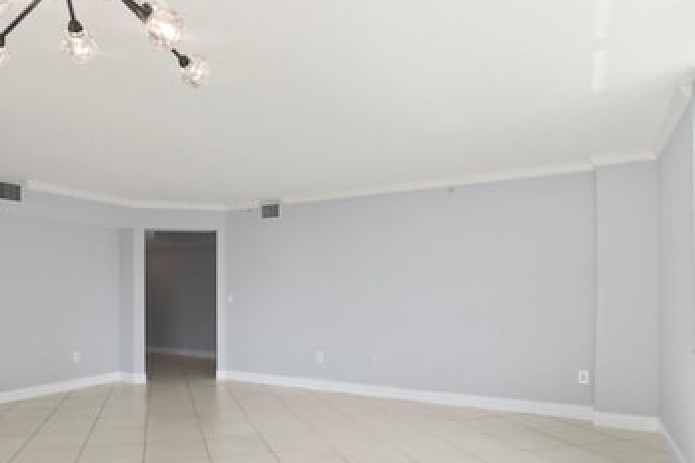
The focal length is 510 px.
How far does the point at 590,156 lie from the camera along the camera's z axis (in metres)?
5.08

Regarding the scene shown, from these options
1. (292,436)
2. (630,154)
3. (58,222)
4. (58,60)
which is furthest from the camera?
(58,222)

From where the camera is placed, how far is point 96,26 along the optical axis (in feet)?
7.93

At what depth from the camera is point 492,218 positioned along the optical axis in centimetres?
561

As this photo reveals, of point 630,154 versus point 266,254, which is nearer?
point 630,154

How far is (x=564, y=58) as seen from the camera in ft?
10.1

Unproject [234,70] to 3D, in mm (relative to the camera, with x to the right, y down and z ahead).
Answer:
(-661, -882, 2946)

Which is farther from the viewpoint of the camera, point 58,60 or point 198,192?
point 198,192

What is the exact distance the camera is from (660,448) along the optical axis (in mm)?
4102

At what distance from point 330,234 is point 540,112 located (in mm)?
3034

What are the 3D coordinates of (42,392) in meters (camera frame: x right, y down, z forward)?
(-3.62, 1.89, 5.37)

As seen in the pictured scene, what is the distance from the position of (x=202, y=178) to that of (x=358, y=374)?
2.92 meters

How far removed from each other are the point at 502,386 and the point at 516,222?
5.54ft

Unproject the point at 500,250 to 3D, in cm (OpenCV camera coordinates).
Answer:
(152, 24, 554)

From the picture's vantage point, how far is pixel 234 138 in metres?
4.17

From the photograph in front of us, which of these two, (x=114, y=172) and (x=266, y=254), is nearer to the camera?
(x=114, y=172)

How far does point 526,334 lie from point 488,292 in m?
0.56

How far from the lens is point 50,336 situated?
560cm

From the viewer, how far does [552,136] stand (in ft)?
14.7

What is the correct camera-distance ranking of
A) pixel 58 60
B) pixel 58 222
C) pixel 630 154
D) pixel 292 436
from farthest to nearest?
1. pixel 58 222
2. pixel 630 154
3. pixel 292 436
4. pixel 58 60

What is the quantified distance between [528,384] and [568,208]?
1.77 m

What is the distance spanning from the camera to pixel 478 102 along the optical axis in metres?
3.67

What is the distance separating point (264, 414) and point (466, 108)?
3351 mm
